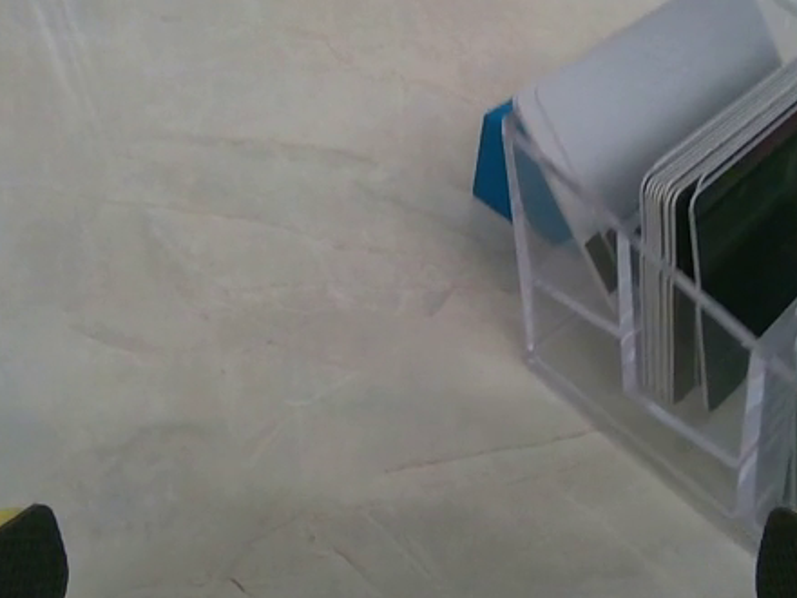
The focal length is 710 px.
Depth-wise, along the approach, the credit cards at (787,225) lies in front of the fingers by 0.078 m.
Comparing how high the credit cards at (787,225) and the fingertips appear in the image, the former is higher.
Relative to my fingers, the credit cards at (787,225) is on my right.
